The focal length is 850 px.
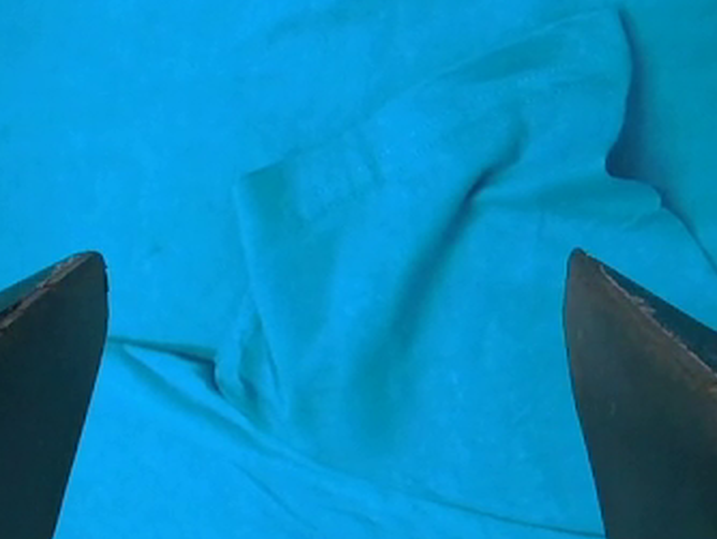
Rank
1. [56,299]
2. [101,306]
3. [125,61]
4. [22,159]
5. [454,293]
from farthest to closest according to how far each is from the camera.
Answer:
[22,159] > [125,61] > [454,293] > [101,306] > [56,299]

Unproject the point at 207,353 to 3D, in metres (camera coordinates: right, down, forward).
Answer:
(-0.056, 0.030, 0.320)

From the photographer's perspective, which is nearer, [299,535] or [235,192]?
[235,192]

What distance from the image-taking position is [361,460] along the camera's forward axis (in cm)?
30.4

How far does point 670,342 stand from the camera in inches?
4.00

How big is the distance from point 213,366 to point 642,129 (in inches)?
6.85

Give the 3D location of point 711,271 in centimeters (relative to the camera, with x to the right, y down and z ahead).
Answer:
(10.6, 0.0, 25.4)

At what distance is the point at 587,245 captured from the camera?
26.5 cm

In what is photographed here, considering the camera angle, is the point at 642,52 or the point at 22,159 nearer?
the point at 642,52

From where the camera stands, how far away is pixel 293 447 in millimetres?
312

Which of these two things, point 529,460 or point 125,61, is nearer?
point 529,460

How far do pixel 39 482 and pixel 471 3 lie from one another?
0.200 metres

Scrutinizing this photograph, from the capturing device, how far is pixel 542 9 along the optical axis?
0.845 ft

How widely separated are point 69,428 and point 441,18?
0.607 ft

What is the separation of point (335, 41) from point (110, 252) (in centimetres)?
12.2

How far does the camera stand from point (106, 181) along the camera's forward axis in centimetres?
32.3

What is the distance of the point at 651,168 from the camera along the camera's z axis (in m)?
0.255

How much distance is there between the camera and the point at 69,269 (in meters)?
0.135

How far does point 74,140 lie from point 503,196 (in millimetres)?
169

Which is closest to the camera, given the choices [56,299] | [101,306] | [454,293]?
[56,299]

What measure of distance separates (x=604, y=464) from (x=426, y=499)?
178 mm

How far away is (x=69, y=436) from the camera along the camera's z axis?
0.136 metres

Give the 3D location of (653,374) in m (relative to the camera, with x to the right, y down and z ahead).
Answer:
(0.036, 0.013, 0.105)
